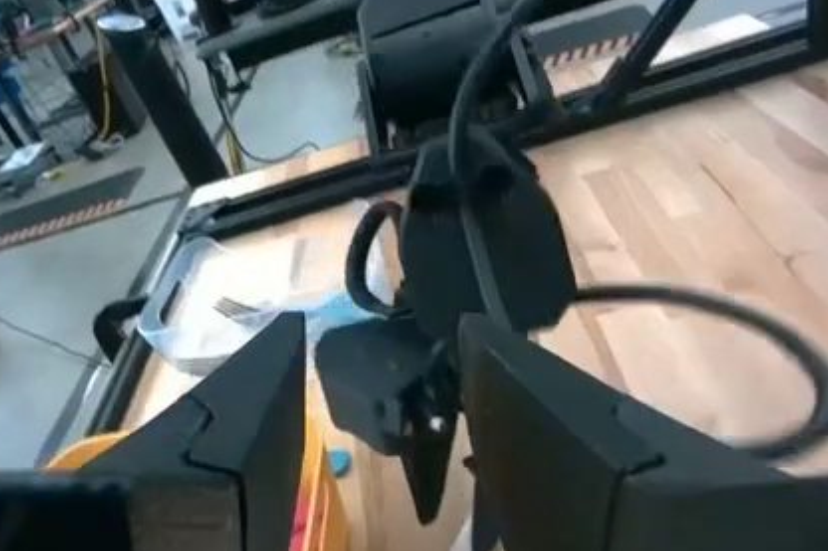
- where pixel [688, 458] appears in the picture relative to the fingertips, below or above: below
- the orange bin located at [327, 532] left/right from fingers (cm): left by 1
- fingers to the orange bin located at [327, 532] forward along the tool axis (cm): 17
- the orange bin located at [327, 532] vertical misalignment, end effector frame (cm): down by 22
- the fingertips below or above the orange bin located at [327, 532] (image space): above
